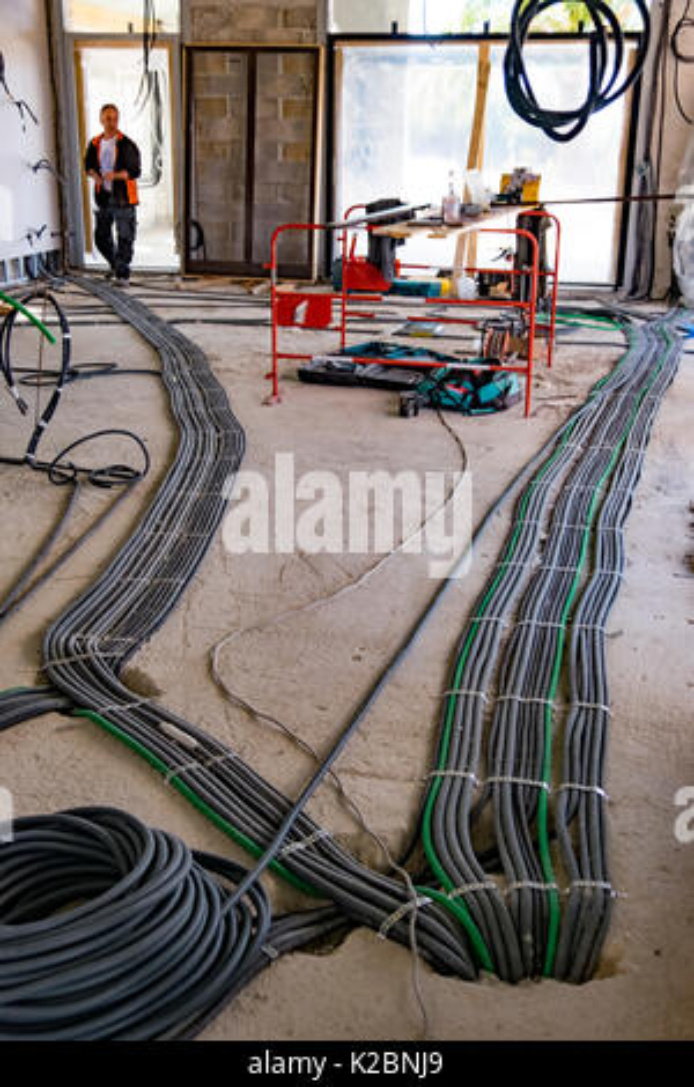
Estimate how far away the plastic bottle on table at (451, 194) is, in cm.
619.9
